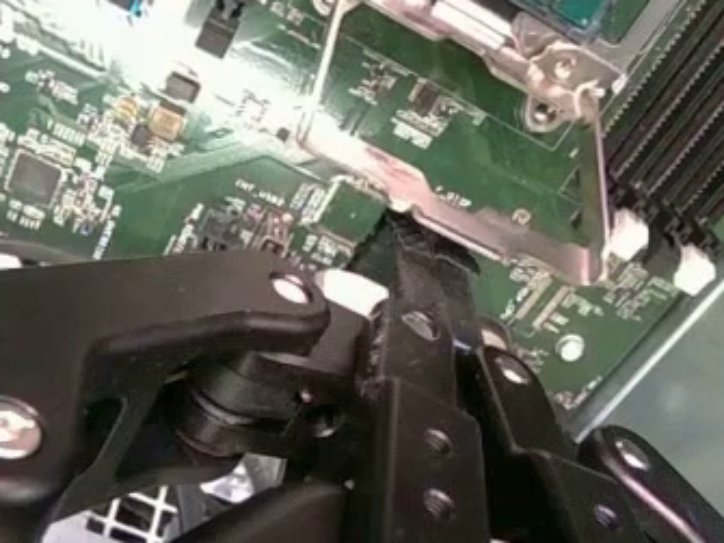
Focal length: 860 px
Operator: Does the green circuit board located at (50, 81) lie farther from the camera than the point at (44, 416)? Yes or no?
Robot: Yes
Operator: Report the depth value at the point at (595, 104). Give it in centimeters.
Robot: 19.9 cm from the camera.
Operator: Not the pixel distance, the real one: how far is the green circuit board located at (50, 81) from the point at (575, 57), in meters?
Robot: I get 0.119 m.
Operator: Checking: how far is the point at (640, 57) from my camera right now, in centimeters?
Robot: Somewhere near 19.6 cm.
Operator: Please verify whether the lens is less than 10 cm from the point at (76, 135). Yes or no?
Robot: No
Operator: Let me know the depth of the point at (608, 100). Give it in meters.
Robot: Looks like 0.201 m.
